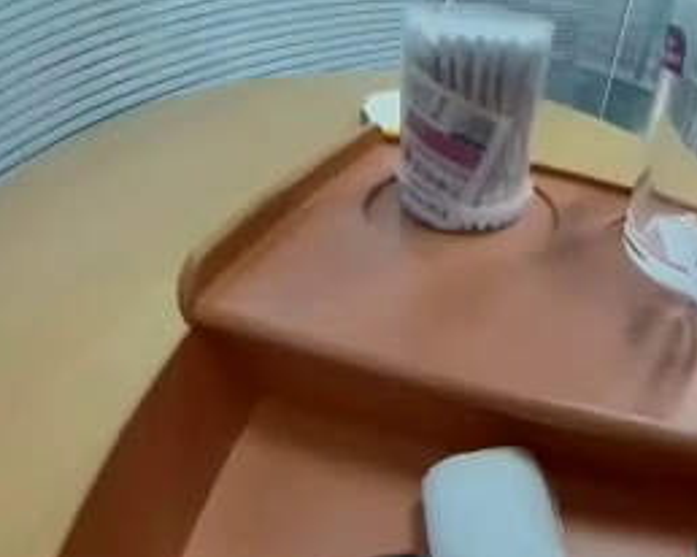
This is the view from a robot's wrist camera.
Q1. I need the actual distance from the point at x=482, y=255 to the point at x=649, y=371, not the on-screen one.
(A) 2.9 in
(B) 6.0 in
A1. A

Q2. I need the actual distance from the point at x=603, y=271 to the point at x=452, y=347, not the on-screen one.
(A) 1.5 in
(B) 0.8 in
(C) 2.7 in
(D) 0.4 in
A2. C

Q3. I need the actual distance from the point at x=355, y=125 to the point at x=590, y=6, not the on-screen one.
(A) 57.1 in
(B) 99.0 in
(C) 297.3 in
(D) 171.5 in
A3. A

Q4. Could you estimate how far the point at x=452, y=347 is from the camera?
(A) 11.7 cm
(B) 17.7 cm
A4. A

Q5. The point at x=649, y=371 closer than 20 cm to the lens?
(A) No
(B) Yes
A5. B

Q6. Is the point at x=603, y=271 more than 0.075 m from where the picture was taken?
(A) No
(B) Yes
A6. B

